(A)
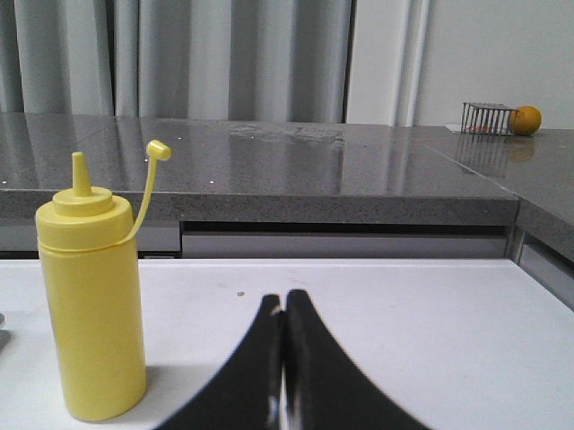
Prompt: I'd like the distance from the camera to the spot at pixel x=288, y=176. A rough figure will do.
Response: 661 millimetres

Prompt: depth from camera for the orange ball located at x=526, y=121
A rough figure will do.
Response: 1041 millimetres

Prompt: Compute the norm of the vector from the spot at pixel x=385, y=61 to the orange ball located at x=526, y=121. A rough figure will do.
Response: 364 millimetres

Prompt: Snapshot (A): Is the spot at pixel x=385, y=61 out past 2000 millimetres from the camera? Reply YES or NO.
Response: NO

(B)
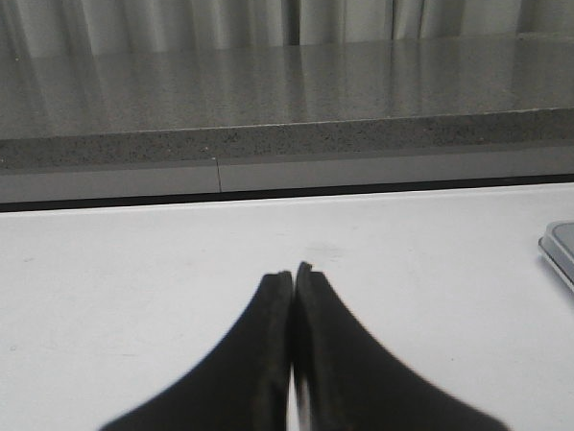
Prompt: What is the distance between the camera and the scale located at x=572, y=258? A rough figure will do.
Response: 382 millimetres

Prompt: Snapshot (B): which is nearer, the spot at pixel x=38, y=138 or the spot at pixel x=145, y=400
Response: the spot at pixel x=145, y=400

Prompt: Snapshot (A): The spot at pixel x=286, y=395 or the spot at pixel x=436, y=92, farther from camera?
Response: the spot at pixel x=436, y=92

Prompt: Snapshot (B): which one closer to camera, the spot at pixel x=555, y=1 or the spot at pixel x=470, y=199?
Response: the spot at pixel x=470, y=199

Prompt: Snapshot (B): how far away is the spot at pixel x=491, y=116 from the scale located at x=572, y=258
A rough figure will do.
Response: 213 millimetres

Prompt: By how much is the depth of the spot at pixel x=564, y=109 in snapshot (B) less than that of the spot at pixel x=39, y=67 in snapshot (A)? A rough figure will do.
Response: 540 millimetres

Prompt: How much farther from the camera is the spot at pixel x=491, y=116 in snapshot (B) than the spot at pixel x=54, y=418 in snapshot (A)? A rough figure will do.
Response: 200 millimetres

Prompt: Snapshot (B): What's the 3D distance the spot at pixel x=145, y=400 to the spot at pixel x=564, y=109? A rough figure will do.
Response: 521 millimetres

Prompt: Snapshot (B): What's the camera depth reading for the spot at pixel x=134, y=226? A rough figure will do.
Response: 549 millimetres

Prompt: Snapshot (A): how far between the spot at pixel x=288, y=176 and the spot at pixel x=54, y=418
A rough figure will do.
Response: 424 millimetres

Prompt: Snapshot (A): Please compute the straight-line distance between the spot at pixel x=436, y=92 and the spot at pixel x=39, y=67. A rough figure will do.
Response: 991 millimetres

